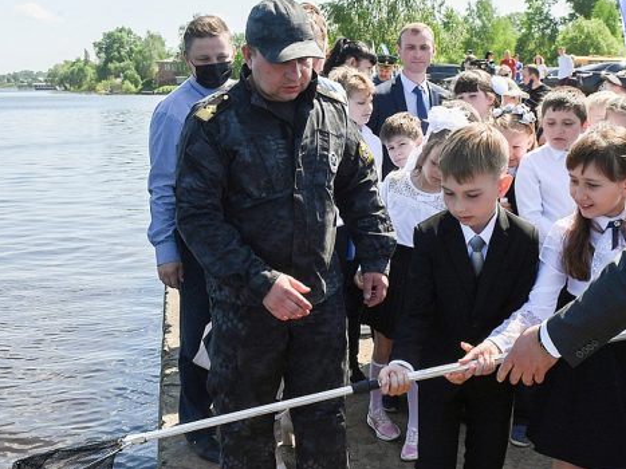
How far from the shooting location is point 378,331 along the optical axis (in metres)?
4.71

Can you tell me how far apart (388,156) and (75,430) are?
10.2 feet

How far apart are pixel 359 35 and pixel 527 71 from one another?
28.4 meters

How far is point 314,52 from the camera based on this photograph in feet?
10.3

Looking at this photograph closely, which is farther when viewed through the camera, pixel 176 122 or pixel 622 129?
pixel 176 122

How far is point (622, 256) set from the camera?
2.16 meters

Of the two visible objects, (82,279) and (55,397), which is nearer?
(55,397)

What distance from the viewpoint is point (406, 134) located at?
4.90 m

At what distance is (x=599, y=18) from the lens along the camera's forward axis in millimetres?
66744

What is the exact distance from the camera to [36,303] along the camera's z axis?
32.5 feet

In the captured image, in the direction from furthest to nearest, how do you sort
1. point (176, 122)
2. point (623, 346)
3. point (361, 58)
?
1. point (361, 58)
2. point (176, 122)
3. point (623, 346)

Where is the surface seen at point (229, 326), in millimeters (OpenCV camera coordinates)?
(-334, 371, 3298)

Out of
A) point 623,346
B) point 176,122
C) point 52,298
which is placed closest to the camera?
point 623,346

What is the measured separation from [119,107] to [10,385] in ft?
250

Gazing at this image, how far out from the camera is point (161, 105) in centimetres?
433

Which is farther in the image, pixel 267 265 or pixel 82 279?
pixel 82 279

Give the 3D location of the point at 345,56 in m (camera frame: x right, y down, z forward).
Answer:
(0.26, -1.44, 6.61)

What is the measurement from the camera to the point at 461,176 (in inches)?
113

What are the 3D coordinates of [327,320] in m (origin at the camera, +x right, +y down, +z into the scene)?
(0.06, 0.36, 3.39)

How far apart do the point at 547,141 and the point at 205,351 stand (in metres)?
2.28

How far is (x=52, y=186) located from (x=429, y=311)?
19.1 m

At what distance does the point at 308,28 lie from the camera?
3.25 metres

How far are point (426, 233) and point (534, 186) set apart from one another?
1.66 m
